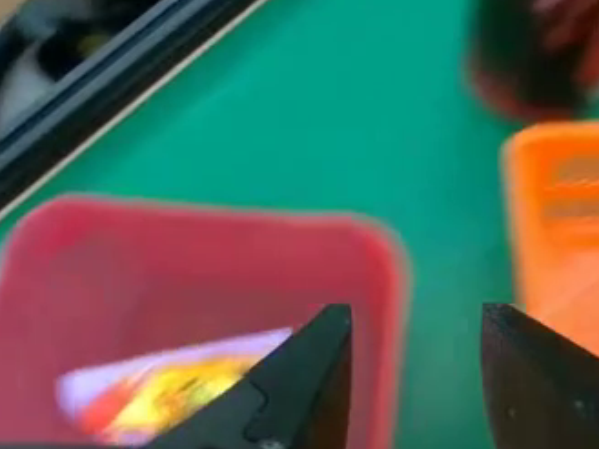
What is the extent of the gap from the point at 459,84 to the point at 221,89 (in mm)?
113

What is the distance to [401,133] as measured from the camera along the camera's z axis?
26.0cm

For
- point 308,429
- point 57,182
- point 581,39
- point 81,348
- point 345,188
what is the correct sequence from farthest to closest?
1. point 57,182
2. point 345,188
3. point 81,348
4. point 581,39
5. point 308,429

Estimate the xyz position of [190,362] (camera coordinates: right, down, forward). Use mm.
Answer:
(-37, 48, 206)

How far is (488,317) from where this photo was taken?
0.097 metres

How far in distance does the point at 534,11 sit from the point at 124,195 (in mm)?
187

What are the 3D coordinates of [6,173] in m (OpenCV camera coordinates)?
(-0.133, -0.023, 0.278)

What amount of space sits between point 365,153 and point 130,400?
0.452 ft

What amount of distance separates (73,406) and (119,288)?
0.142 feet

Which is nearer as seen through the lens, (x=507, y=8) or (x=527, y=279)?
(x=527, y=279)

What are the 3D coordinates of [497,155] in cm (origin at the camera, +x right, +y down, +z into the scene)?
(8.5, -3.0, 24.7)

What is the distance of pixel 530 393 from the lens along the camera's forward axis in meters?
0.077

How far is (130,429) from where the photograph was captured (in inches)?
7.99

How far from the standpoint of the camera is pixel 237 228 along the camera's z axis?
0.623 ft

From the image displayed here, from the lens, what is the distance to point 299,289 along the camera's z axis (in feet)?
0.731

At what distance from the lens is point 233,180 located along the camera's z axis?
26.7 cm

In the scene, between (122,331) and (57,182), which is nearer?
(122,331)

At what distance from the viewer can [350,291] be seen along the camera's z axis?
8.54 inches

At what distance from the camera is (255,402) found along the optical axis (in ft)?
0.219

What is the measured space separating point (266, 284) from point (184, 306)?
0.034m

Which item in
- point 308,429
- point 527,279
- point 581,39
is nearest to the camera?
point 308,429
